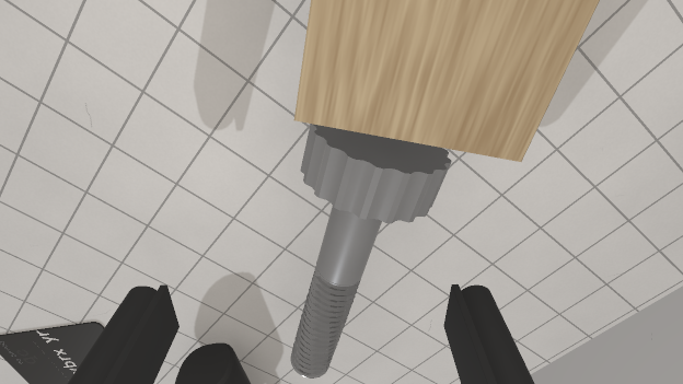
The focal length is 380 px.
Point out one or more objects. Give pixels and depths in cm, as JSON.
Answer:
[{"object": "bolt", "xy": [348, 241], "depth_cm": 11.0}]

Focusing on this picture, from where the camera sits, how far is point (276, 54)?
4.28 inches

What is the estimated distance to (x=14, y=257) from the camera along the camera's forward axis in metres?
0.146

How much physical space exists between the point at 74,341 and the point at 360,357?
0.420 feet

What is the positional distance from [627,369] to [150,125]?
0.573 meters

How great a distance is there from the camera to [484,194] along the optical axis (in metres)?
0.133

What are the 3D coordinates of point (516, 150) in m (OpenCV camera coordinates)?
(0.034, -0.008, 0.075)

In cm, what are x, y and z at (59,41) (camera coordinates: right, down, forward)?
(-7.9, -4.2, 10.6)

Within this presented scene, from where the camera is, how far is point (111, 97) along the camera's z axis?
0.376 feet

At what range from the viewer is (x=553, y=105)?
11.7cm

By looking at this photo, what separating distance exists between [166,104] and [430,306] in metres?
0.127

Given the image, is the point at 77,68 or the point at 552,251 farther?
the point at 552,251

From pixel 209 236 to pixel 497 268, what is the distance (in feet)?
0.367

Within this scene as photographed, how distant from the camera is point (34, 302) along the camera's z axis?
0.158 metres

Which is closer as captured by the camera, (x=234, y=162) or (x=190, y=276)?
(x=234, y=162)

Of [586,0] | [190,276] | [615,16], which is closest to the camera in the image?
[586,0]

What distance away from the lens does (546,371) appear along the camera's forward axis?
529 millimetres

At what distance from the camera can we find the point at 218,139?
0.122 m
